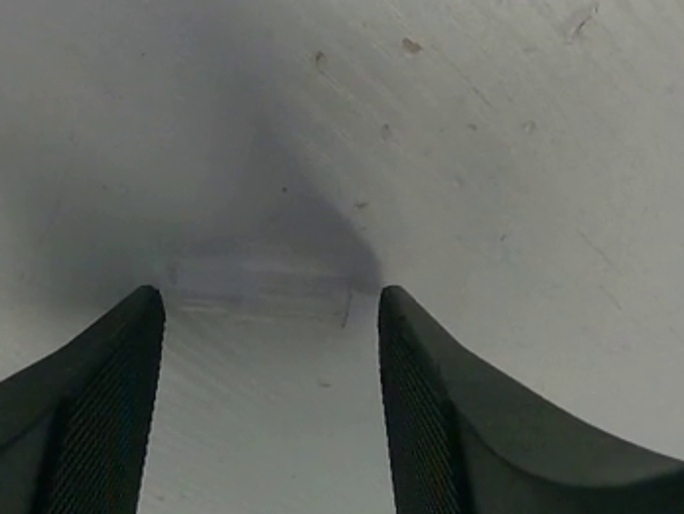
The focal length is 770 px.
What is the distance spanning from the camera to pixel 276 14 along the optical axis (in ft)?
0.40

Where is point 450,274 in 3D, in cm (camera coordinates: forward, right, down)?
(15.6, 2.2, 0.3)

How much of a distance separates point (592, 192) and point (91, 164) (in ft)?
0.31

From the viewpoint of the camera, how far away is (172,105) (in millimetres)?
129

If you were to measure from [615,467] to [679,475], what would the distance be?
0.097ft

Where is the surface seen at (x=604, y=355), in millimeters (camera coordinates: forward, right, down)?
(174, 58, 22)

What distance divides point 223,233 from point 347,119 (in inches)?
1.25

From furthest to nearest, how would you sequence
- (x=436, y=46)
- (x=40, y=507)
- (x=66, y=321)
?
1. (x=66, y=321)
2. (x=436, y=46)
3. (x=40, y=507)

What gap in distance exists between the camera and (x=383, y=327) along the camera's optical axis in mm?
144

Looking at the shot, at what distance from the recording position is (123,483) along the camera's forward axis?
116 mm

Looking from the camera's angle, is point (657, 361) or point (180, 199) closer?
point (180, 199)

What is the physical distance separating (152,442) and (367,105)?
0.295ft

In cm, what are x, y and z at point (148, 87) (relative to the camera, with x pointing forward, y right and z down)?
(12.6, -3.2, -2.8)

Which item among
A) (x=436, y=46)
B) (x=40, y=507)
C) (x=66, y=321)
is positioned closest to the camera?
(x=40, y=507)

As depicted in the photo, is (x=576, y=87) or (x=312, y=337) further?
(x=312, y=337)

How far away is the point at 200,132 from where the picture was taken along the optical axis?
5.19 inches

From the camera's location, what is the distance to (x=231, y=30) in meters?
0.12

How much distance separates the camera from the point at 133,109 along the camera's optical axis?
12.8 cm

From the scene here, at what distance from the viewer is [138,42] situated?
0.12 m

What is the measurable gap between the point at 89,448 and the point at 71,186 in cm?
5.4

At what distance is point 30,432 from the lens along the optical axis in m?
0.08

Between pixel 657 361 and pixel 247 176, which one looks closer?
pixel 247 176
